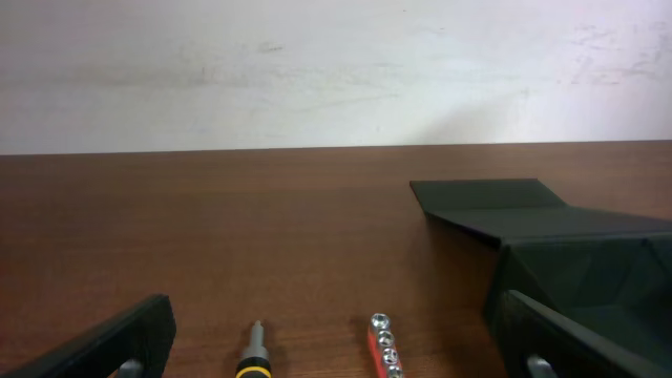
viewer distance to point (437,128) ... 65.6 centimeters
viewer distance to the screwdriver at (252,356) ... 24.5 centimeters
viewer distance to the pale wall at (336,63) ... 58.4 centimeters
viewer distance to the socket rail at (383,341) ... 26.5 centimeters
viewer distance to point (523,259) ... 27.5 centimeters
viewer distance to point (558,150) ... 65.3 centimeters
